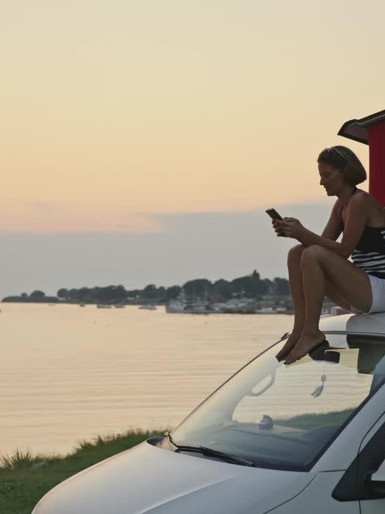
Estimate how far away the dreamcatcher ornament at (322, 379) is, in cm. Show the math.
Edges: (326, 369), (314, 398)
Real size ≈ 16.8 cm
Size in pixels = sqrt((326 - 314)^2 + (398 - 369)^2) = 31 px
Focal length ≈ 830 px
Depth = focal length * real size / size in pixels = 830 * 16.8 / 31 = 449.8 cm
